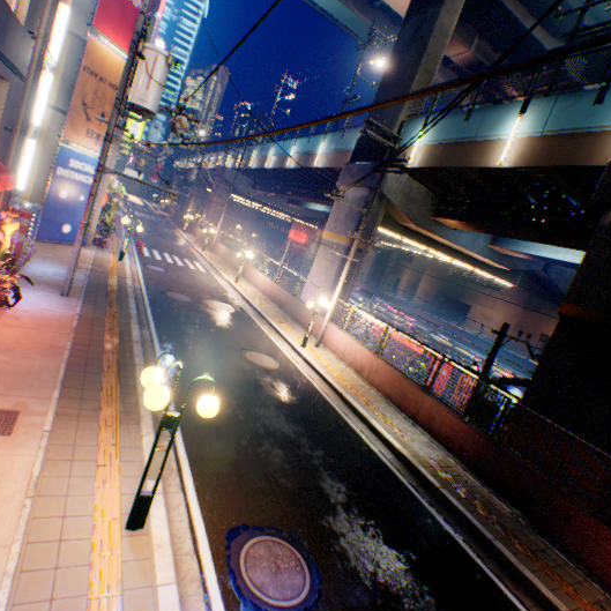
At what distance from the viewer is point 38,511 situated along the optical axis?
4.60 m

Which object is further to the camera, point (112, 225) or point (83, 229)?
point (112, 225)

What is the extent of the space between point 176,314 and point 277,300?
8304 millimetres

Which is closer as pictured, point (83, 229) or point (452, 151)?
point (83, 229)

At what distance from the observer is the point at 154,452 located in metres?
4.67

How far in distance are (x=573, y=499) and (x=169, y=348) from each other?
10.6 metres

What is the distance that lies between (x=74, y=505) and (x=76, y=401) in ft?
8.07

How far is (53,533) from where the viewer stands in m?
4.43

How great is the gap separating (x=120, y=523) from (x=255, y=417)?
4.45m

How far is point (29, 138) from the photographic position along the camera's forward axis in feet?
36.5

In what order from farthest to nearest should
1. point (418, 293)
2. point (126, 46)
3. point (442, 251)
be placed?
point (418, 293)
point (442, 251)
point (126, 46)

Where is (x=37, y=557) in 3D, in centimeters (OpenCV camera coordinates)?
(-296, 276, 411)

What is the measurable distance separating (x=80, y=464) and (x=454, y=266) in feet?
220

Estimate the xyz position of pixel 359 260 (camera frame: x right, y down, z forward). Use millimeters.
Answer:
(2931, -2504, 20177)

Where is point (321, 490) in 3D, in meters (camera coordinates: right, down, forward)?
(0.30, 3.60, 7.49)

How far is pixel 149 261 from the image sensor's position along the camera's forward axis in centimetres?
2165

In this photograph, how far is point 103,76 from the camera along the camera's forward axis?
50.9ft

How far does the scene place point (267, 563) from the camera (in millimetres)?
5464

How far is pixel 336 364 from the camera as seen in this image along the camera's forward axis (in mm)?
15060

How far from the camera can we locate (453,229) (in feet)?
73.0

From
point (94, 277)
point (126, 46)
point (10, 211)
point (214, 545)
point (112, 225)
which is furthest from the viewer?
point (112, 225)

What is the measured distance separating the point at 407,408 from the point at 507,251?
15.8 metres

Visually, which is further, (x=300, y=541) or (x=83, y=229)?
(x=83, y=229)
